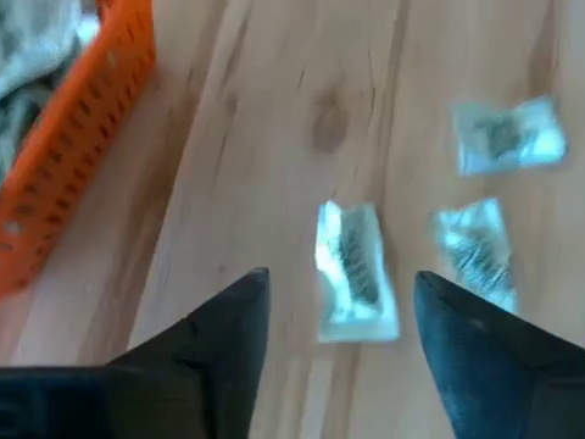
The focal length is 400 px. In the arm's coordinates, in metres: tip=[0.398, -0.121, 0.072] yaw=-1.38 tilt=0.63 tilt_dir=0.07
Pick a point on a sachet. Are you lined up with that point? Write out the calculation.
Sachet: pixel (354, 268)
Going straight down, the gripper lands at: (322, 308)
Gap right in the picture ≈ 0.013 m
Gap up in the picture ≈ 0.017 m
Picture right, in the arm's axes = (cos(yaw), sin(yaw)) = (cos(-1.38), sin(-1.38)) = (0.190, -0.982)
Picture up, in the arm's axes = (-sin(yaw), cos(yaw)) = (0.982, 0.190)
Move = gap right × picture right + gap up × picture up = 0.013 × (0.190, -0.982) + 0.017 × (0.982, 0.190) = (0.019, -0.010) m
Goal = tip + move = (0.398, -0.121) + (0.019, -0.010) = (0.417, -0.131) m
Length of the move = √(0.019² + (-0.010)²) = 0.021 m
Lined up (within 0.02 m)? 0.021 ≥ 0.02, so no
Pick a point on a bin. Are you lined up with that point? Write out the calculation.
Bin: pixel (29, 183)
Going straight down, the gripper lands at: (322, 308)
Gap right in the picture ≈ -0.105 m
Gap up in the picture ≈ 0.038 m
Picture right, in the arm's axes = (cos(yaw), sin(yaw)) = (cos(-1.38), sin(-1.38)) = (0.190, -0.982)
Picture up, in the arm's axes = (-sin(yaw), cos(yaw)) = (0.982, 0.190)
Move = gap right × picture right + gap up × picture up = -0.105 × (0.190, -0.982) + 0.038 × (0.982, 0.190) = (0.017, 0.110) m
Goal = tip + move = (0.398, -0.121) + (0.017, 0.110) = (0.415, -0.011) m
Length of the move = √(0.017² + 0.110²) = 0.111 m
Lined up (within 0.02 m)? 0.111 ≥ 0.02, so no
